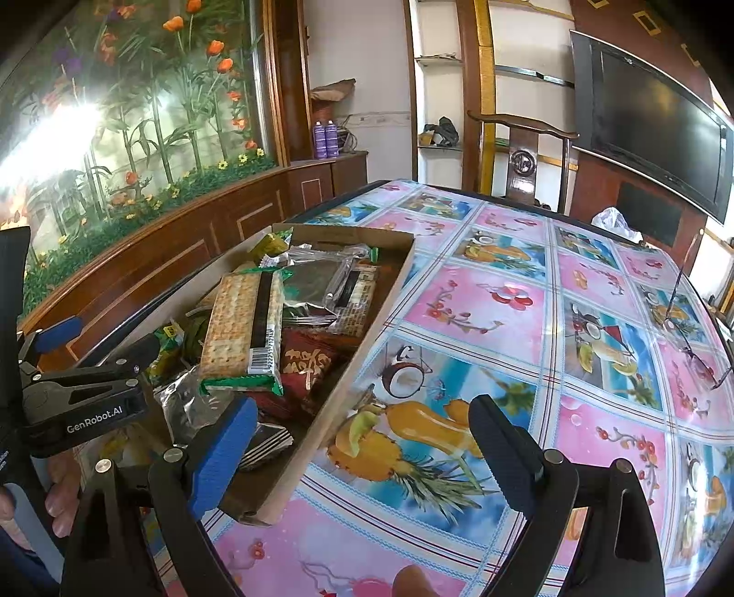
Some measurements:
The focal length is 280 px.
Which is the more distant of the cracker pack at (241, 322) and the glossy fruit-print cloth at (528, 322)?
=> The glossy fruit-print cloth is further.
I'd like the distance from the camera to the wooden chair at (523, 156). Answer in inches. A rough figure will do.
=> It's about 33 in away.
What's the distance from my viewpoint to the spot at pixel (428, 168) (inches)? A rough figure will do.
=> I'd estimate 56 in.
